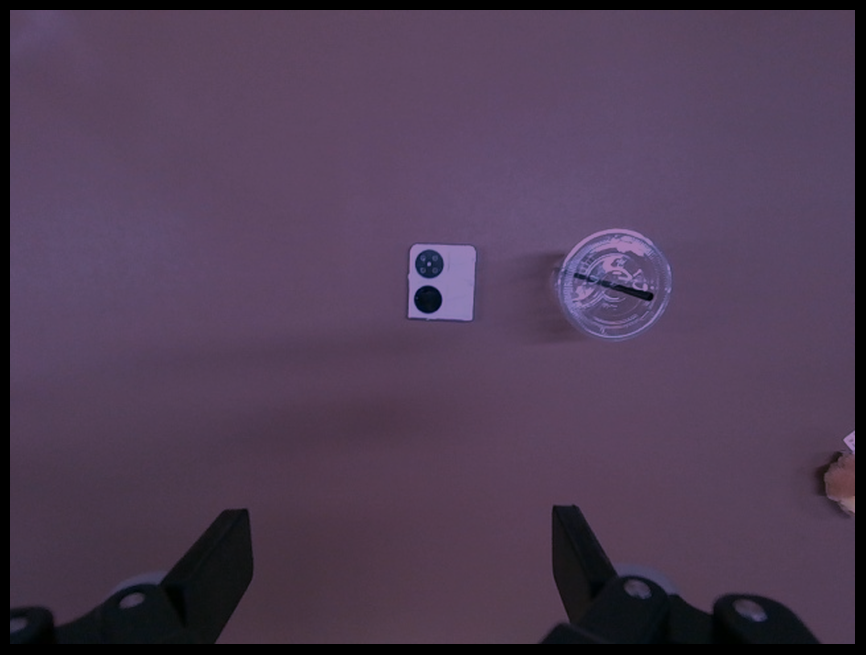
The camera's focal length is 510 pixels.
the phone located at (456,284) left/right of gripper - right
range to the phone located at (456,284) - 59.2 cm
